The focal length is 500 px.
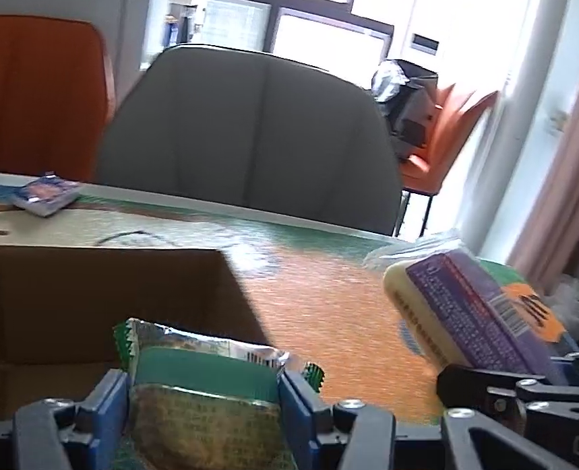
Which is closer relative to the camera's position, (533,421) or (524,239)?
(533,421)

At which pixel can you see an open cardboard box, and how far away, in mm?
(104, 312), 307 mm

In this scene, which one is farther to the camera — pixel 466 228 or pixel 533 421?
pixel 466 228

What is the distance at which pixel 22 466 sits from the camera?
2.66 inches

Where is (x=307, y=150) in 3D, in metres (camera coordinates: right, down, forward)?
(0.030, -0.134, 0.792)

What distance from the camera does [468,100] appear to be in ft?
6.358

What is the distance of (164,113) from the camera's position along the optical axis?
71.7cm

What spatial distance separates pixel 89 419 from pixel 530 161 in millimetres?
2102

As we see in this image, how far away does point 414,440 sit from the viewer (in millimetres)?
95

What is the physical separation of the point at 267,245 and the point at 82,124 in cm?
46.4

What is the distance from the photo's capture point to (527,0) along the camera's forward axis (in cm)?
171.2

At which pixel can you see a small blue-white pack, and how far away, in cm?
(44, 194), 49.8 cm

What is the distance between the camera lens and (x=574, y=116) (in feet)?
5.606

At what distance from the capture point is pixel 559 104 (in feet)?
5.807

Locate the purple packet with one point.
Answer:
[474,315]

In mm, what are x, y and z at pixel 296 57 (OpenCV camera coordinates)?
(76, -1174, 3197)

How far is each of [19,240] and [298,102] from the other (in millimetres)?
497

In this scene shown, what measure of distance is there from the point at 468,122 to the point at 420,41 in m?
1.419

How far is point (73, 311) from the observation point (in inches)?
11.75

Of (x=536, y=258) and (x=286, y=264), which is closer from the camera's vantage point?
(x=286, y=264)
